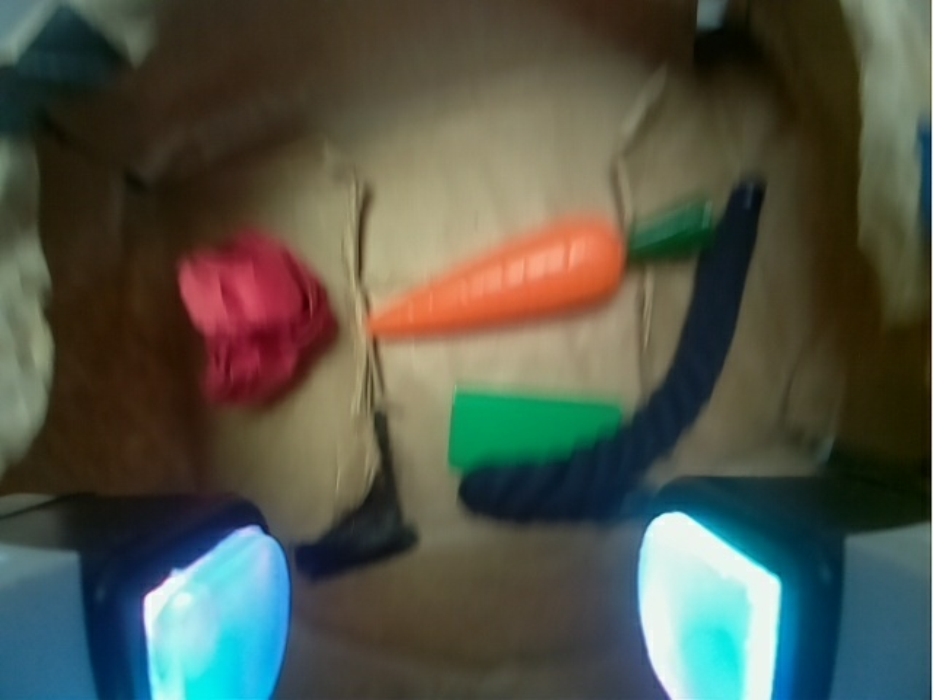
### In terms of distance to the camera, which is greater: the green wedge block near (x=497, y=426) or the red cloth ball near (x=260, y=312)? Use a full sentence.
Of the green wedge block near (x=497, y=426) and the red cloth ball near (x=260, y=312), the more remote from the camera is the green wedge block.

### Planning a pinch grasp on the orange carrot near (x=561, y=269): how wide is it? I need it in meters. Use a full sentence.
Width-wise, the orange carrot near (x=561, y=269) comes in at 0.027 m.

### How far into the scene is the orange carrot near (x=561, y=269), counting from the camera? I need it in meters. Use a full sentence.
The range from the camera to the orange carrot near (x=561, y=269) is 0.168 m.

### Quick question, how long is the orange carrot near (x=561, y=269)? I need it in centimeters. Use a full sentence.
The maximum extent of the orange carrot near (x=561, y=269) is roughly 9.7 cm.

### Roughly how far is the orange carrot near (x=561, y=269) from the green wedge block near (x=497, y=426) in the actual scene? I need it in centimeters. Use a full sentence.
The orange carrot near (x=561, y=269) and the green wedge block near (x=497, y=426) sit about 6.1 cm from each other.

